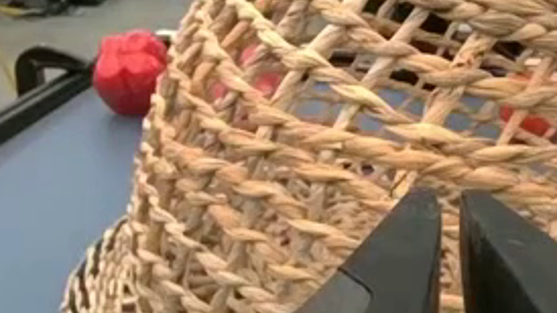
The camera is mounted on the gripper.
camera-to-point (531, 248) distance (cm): 7.8
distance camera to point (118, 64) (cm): 62.5
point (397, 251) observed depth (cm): 8.1
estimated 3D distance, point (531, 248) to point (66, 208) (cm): 46.2
